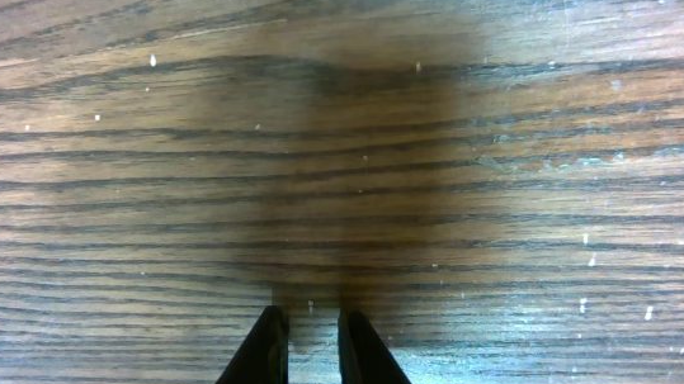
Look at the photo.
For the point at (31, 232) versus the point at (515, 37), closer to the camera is the point at (515, 37).
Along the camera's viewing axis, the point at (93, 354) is 110 millimetres out.
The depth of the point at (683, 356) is 91 millimetres.
